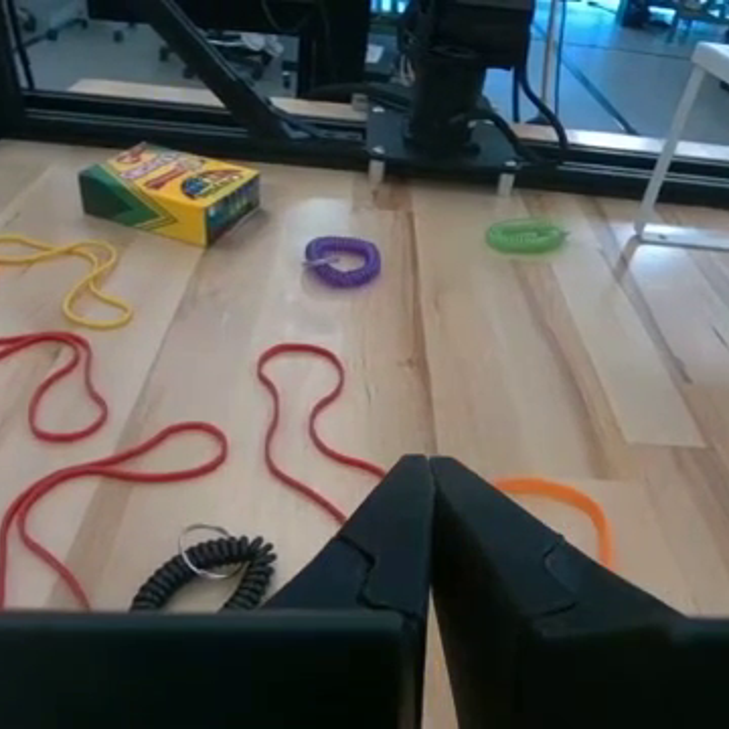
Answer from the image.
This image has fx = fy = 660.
Suppose a robot must pull the black coil, not push it, so it ends up further off-centre in the image. Which side of the black coil should the gripper hold, left or right?
Answer: left
Does the black coil appear somewhere other than left of the photo's centre?
Answer: no
